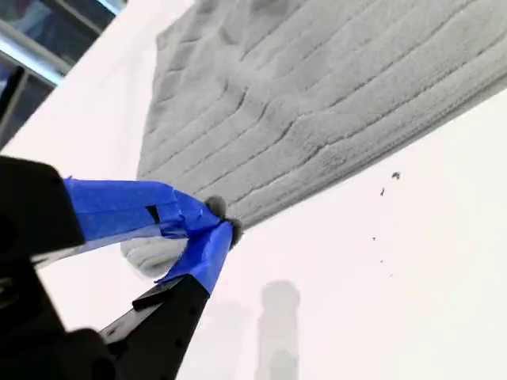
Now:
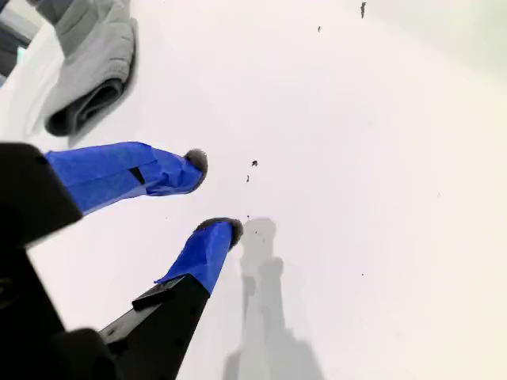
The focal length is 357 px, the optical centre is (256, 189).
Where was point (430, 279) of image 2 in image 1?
out of view
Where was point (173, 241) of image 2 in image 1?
[276, 230]
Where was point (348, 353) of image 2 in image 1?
out of view
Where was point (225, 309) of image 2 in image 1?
[329, 327]
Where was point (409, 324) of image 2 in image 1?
out of view
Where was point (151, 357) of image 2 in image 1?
on the gripper
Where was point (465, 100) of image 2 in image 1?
out of view
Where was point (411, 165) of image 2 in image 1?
out of view
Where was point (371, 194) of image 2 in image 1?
out of view
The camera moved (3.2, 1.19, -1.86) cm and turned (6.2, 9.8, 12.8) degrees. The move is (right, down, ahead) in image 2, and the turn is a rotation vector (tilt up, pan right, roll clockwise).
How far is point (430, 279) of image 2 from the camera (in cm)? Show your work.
Match in image 1: out of view, so can't triangulate
Estimated depth ≈ 11.4 cm
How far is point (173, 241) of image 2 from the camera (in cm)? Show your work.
Match in image 1: (276, 230)
Lens distortion: small
Without the rotation = (276, 230) rotated by (-6.2, -9.8, -12.8) degrees = (228, 271)
Disparity in x = 228 - 173 = 55 px
Pixels from centre = 228 - 256 = -28 px
Depth = (focal length × move right - pixels from centre × move ahead) / disparity = (357 × 3.2 - (-28) × (-1.86)) / 55 = (1142.4 - 52.08) / 55 = 1090.32 / 55 = 19.8 cm
